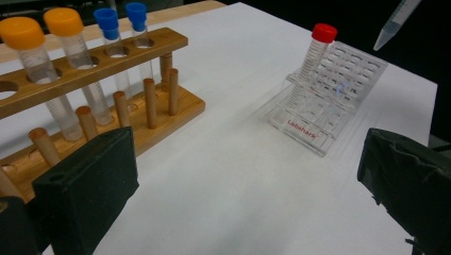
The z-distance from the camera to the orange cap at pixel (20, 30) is 14 centimetres.
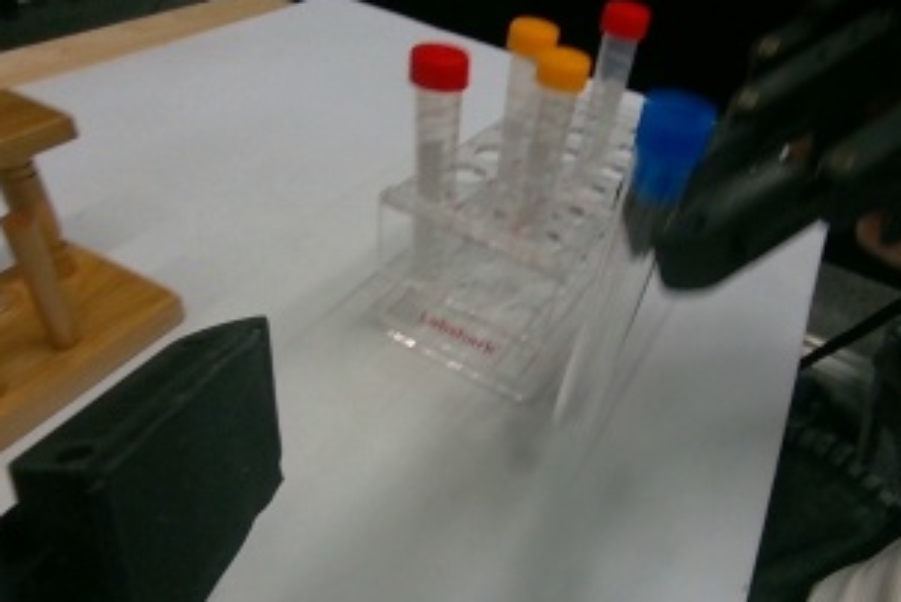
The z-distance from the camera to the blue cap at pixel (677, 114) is 14 centimetres.
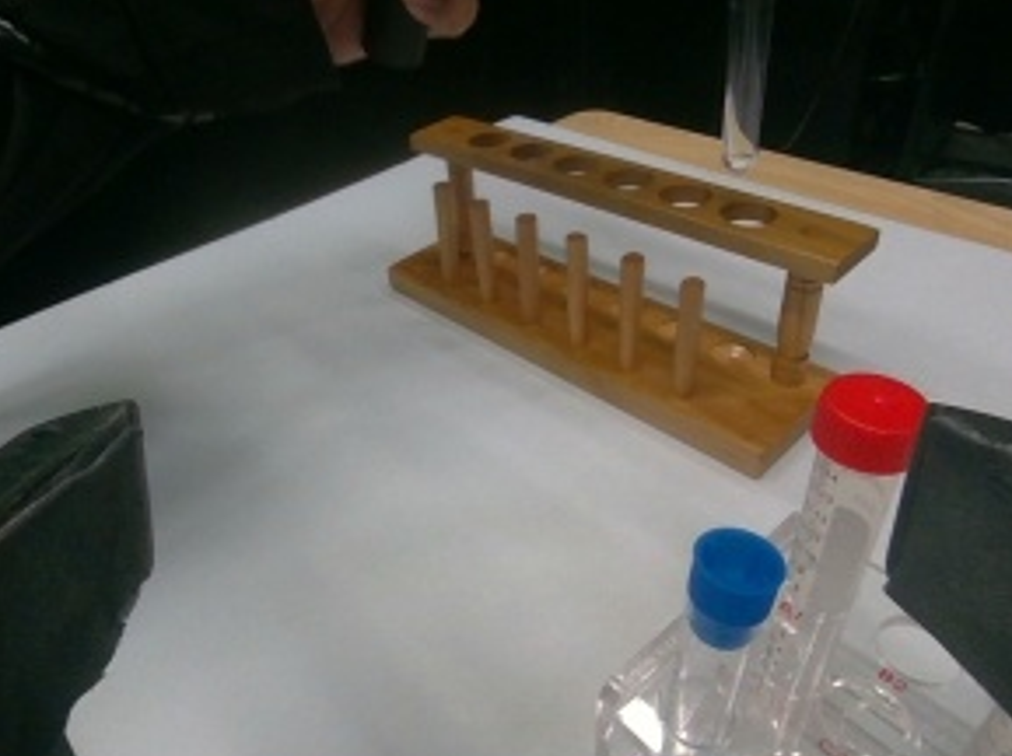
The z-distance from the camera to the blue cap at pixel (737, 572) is 14 centimetres.
